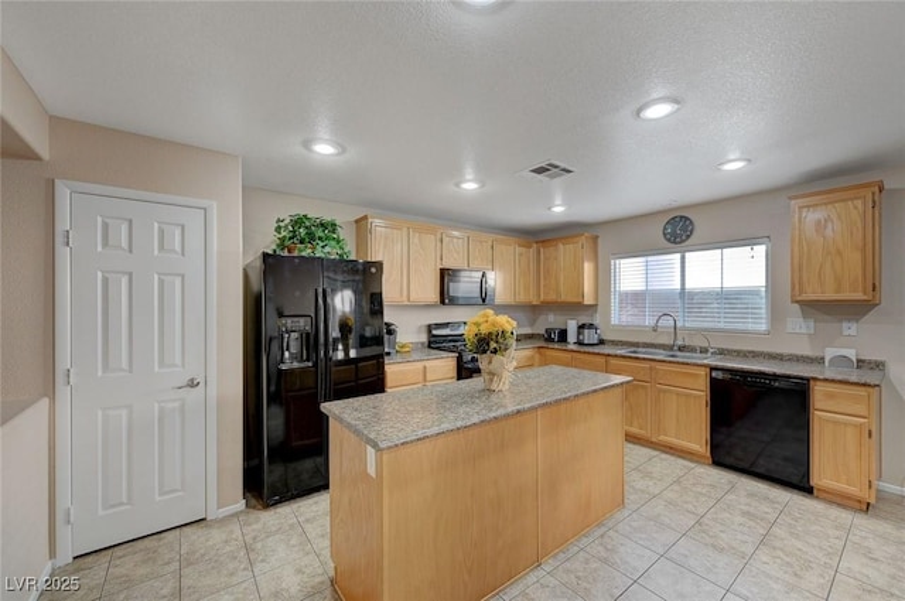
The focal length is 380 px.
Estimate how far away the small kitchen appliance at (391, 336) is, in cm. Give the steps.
Edge pixels: (390, 321), (390, 355)
Physical span ≈ 34.8 cm
Span in the image = 355 − 321 = 34 px
Depth = focal length × physical span / span in the image = 380 × 34.8 / 34 = 388.9 cm
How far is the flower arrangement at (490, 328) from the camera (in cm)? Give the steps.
Edge pixels: (464, 332), (516, 332)
Physical span ≈ 27.5 cm
Span in the image = 516 − 464 = 52 px
Depth = focal length × physical span / span in the image = 380 × 27.5 / 52 = 201.0 cm
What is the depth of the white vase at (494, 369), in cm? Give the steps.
Edge pixels: (514, 342), (487, 390)
Physical span ≈ 30.6 cm
Span in the image = √((514 − 487)² + (390 − 342)²) = 55 px
Depth = focal length × physical span / span in the image = 380 × 30.6 / 55 = 211.4 cm
